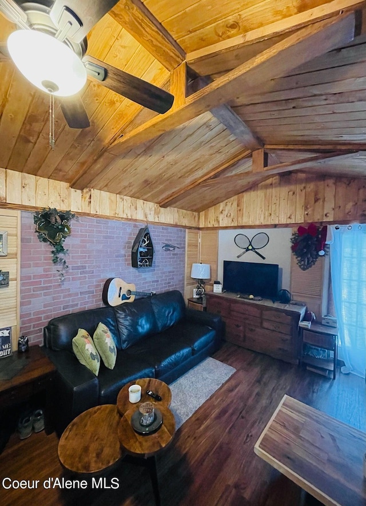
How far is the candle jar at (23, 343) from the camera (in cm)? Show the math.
Edges: (23, 335), (23, 352)
Real size ≈ 17.7 cm
Size in the image = 352 - 335 = 17 px
Focal length ≈ 210 px
Distance = focal length * real size / size in the image = 210 * 17.7 / 17 = 218.6 cm
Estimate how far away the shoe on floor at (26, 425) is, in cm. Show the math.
Edges: (26, 414), (26, 438)
Real size ≈ 21.8 cm
Size in the image = 438 - 414 = 24 px
Distance = focal length * real size / size in the image = 210 * 21.8 / 24 = 190.8 cm
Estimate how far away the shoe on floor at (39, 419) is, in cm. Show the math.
Edges: (38, 409), (38, 432)
Real size ≈ 21.9 cm
Size in the image = 432 - 409 = 23 px
Distance = focal length * real size / size in the image = 210 * 21.9 / 23 = 200.0 cm
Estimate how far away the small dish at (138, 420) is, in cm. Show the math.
Edges: (130, 422), (162, 422)
Real size ≈ 21.8 cm
Size in the image = 162 - 130 = 32 px
Distance = focal length * real size / size in the image = 210 * 21.8 / 32 = 143.1 cm
